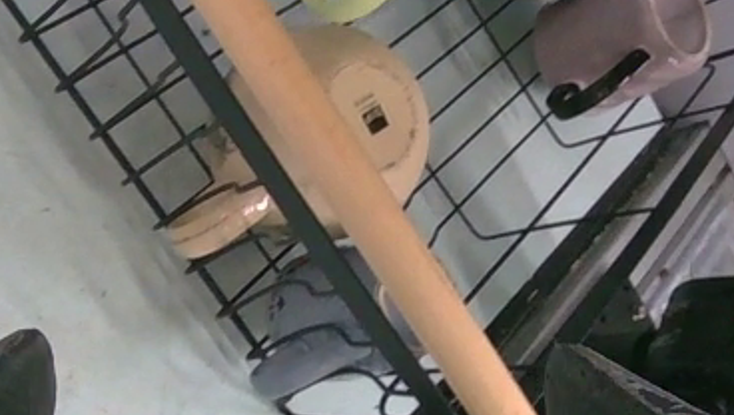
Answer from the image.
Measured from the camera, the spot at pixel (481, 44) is sixty centimetres away.
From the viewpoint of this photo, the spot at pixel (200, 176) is forty-five centimetres away.
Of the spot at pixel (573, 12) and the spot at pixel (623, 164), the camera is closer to the spot at pixel (573, 12).
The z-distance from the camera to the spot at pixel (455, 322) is twenty-seven centimetres.
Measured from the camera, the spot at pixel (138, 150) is forty-three centimetres away.
